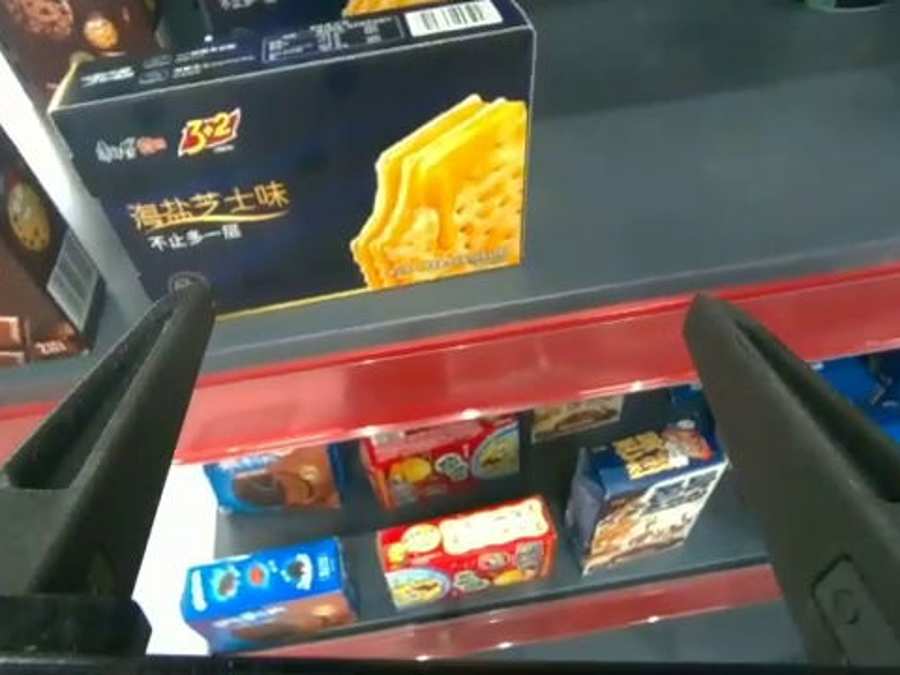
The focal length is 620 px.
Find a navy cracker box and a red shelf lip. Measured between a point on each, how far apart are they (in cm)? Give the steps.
Navy cracker box: pixel (300, 156), depth ≈ 20.6 cm
Red shelf lip: pixel (606, 610), depth ≈ 53.3 cm
Difference across the image ≈ 36.5 cm
Depth difference = 53.3 - 20.6 = 32.7 cm
Straight-line distance = √(difference across the image² + depth difference²) = √(36.5² + 32.7²) = 49.0 cm
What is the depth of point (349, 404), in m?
0.253
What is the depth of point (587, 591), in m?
0.527
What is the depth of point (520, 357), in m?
0.249
